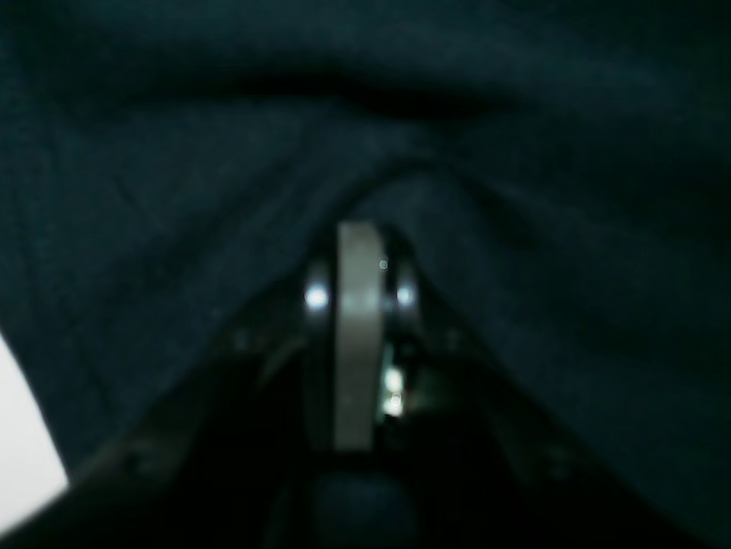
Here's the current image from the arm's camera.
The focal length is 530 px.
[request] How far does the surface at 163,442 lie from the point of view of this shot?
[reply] 6.4 cm
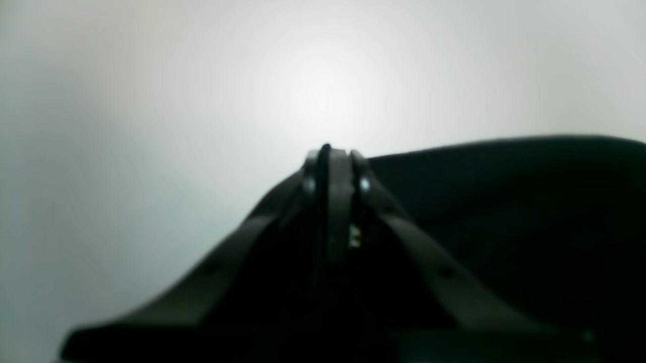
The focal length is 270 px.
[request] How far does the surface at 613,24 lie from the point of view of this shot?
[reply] 15.4 cm
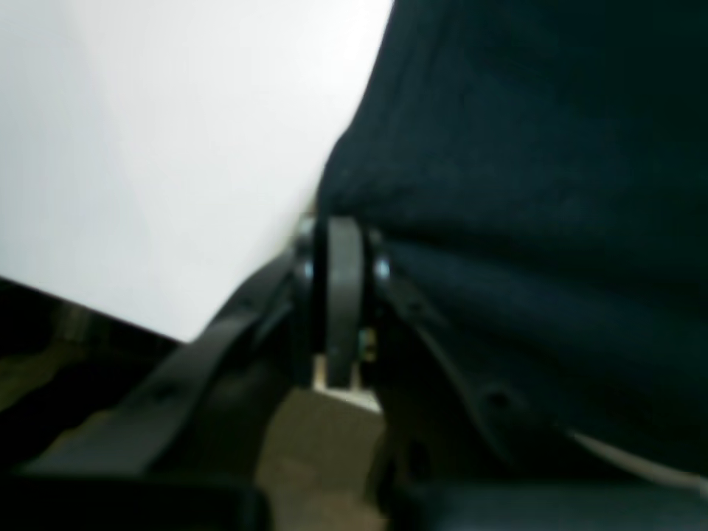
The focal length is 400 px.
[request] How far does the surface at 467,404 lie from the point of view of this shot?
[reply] 6.2 cm
